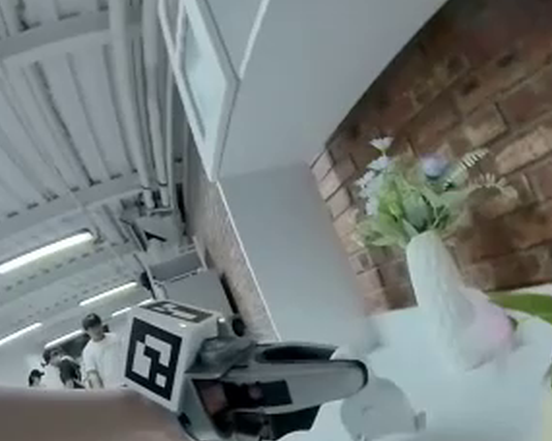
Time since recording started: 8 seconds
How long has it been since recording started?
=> It has been 8 seconds since recording started.
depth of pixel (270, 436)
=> Approx. 19.6 cm
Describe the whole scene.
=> The view is tilted, with a gripper carrying a black-and-white marker cube in the foreground and a white vase of flowers on a white surface to the right. Behind the vase is a reddish-brown brick wall. On the left, a few people stand in the background under a pale ceiling with long strip lights.
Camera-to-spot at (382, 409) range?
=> Approx. 16.9 cm
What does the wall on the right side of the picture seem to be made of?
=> It seems to be made of brick.
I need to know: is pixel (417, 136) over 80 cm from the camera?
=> No
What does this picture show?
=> It shows a tilted indoor view of a gripper with a black-and-white marker cube, near a white vase of flowers by a brick wall.
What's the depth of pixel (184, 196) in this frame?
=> Approx. 346.4 cm
